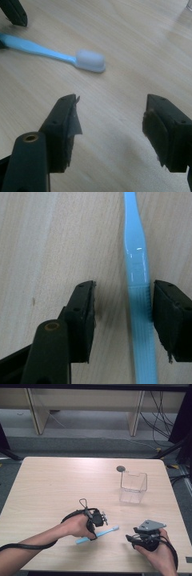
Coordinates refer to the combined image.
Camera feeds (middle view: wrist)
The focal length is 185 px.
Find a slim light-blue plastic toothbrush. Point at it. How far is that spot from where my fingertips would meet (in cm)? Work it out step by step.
Where the fingertips would meet: pixel (126, 292), depth: about 11.2 cm
Slim light-blue plastic toothbrush: pixel (135, 256), depth: about 10.0 cm
Ahead = object depth - fingertip depth = 10.0 - 11.2 = -1.2 cm
Right of the fingertips: about 0.4 cm
Down from the fingertips: about -2.0 cm
Distance = sqrt(ahead^2 + right^2 + down^2) = sqrt((-1.2)^2 + 0.4^2 + (-2.0)^2) = 2.4 cm
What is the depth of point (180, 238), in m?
0.106
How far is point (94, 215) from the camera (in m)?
0.104
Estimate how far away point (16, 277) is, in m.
0.108
